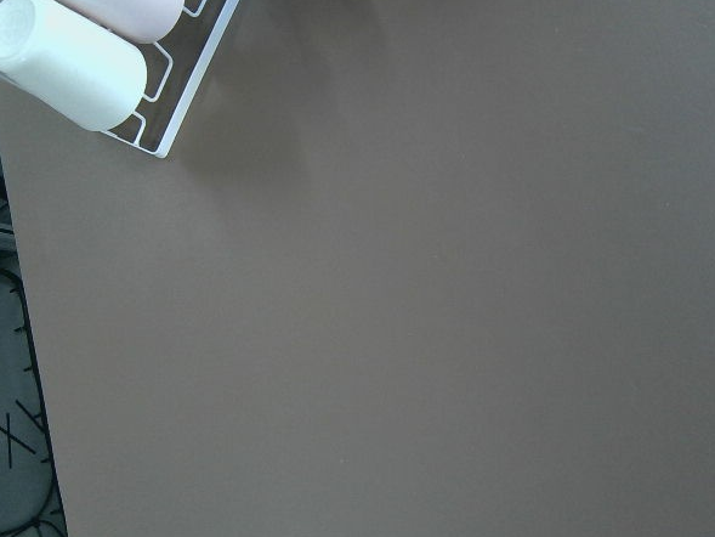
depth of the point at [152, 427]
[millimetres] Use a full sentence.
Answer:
The point at [152, 427] lies at roughly 487 mm from the camera.
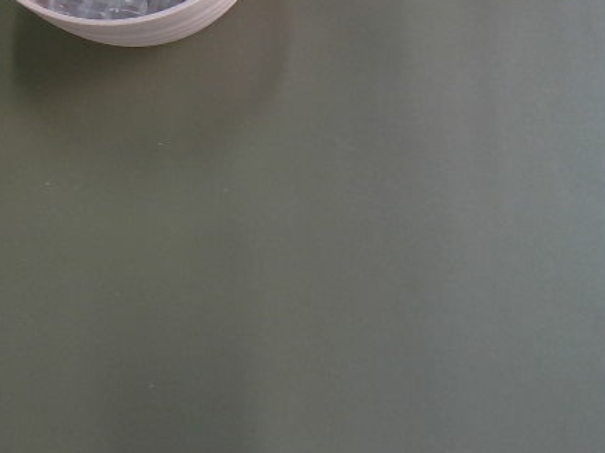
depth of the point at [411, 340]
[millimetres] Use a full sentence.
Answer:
The point at [411, 340] lies at roughly 410 mm from the camera.
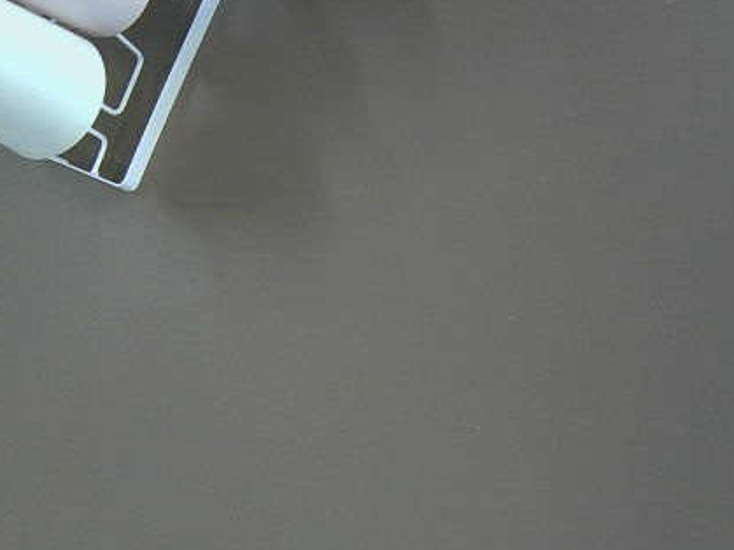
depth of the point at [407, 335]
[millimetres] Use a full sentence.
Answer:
The point at [407, 335] lies at roughly 473 mm from the camera.
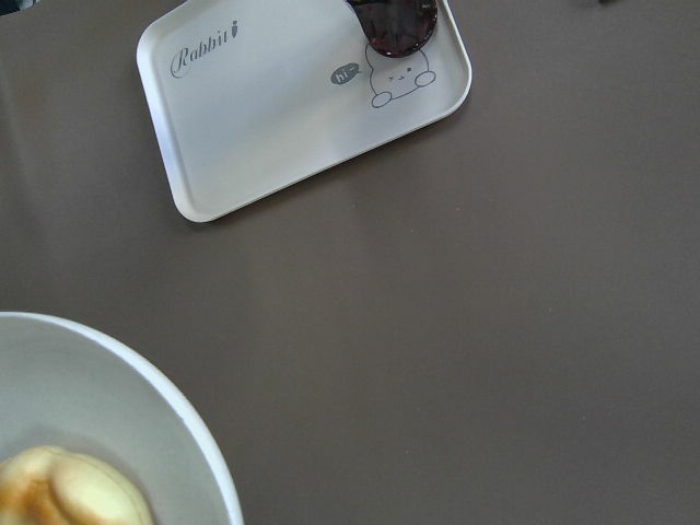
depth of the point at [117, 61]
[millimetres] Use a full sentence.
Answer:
The point at [117, 61] lies at roughly 548 mm from the camera.
